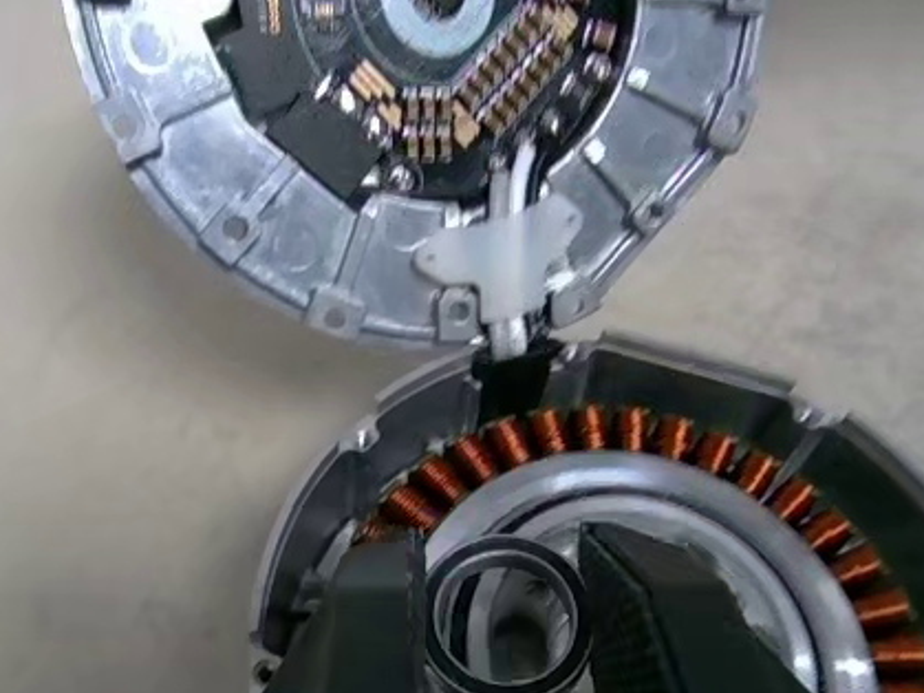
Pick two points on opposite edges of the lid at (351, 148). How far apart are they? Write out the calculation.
True size: about 8.1 cm
Endpoints: (117, 148), (735, 148)
Size in the image = 735 - 117 = 618 px
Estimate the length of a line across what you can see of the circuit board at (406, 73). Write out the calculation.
True size: about 5.1 cm
Endpoints: (230, 73), (614, 73)
Size in the image = 614 - 230 = 384 px
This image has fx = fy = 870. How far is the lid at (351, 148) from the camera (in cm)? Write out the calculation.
Depth = focal length * true size / size in the image = 870 * 8.1 / 618 = 11.4 cm
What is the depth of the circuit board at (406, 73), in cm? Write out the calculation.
Depth = focal length * true size / size in the image = 870 * 5.1 / 384 = 11.6 cm
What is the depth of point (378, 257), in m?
0.116
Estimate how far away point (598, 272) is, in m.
0.121
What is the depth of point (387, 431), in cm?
11.8
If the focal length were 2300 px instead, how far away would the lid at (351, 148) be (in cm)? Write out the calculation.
Depth = focal length * true size / size in the image = 2300 * 8.1 / 618 = 30.1 cm
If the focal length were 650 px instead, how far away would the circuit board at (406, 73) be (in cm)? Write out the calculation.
Depth = focal length * true size / size in the image = 650 * 5.1 / 384 = 8.6 cm
